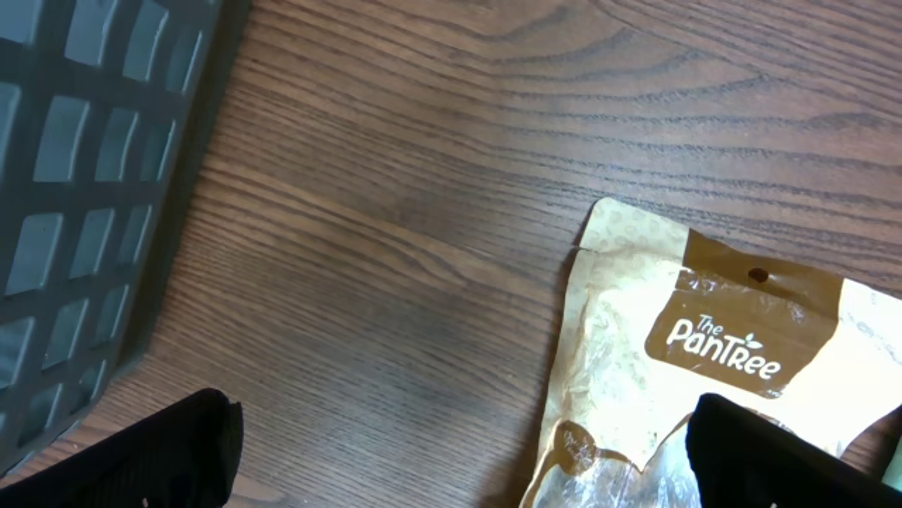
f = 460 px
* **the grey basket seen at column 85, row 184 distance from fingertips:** 147 millimeters
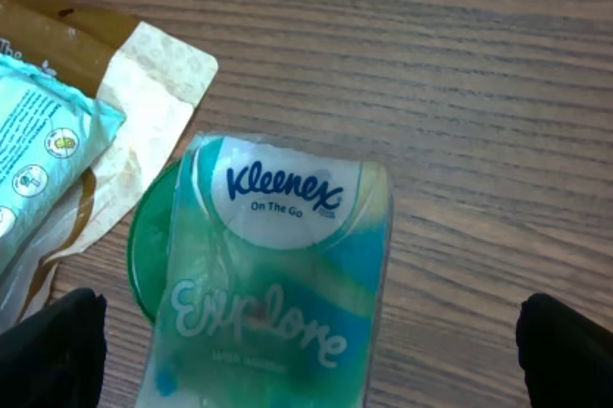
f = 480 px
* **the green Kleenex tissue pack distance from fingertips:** 22 millimeters
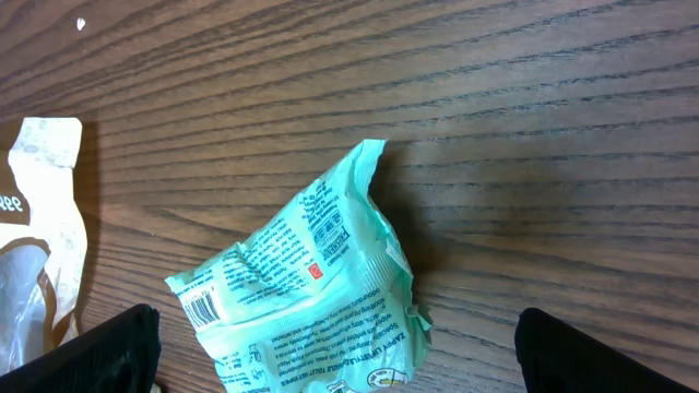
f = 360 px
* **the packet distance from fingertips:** 29 millimeters
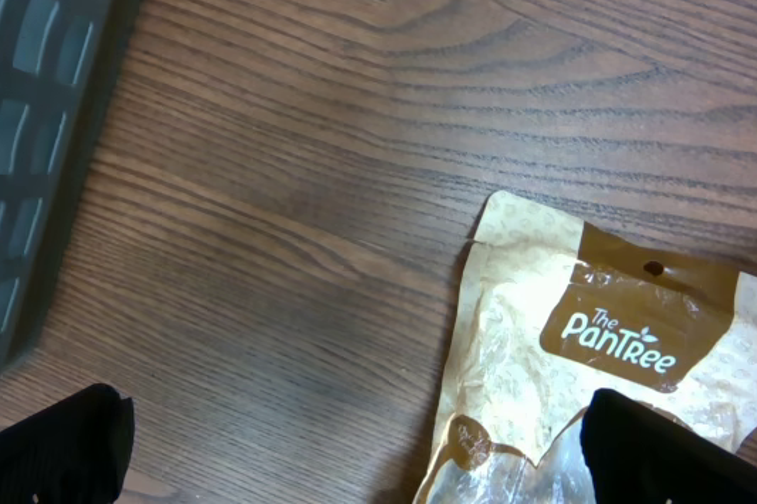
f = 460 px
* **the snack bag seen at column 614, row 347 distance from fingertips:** 166 millimeters
